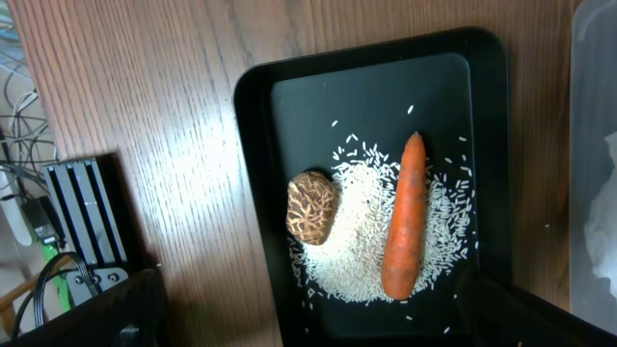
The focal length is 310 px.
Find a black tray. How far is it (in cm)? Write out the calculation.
Pixel: (438, 72)
Edges: (259, 223), (508, 178)
Size in the image = sqrt((508 - 259)**2 + (223 - 178)**2) = 253 px
Physical size ~ 18.9 cm
Depth = focal length * physical size / size in the image = 310 * 18.9 / 253 = 23.2 cm
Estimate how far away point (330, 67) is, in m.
0.239
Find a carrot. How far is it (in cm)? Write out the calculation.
Pixel: (406, 235)
Edges: (395, 298), (421, 138)
Size in the image = sqrt((421 - 395)**2 + (298 - 138)**2) = 162 px
Physical size ~ 13.3 cm
Depth = focal length * physical size / size in the image = 310 * 13.3 / 162 = 25.5 cm
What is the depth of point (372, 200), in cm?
26.7
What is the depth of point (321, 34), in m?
0.247
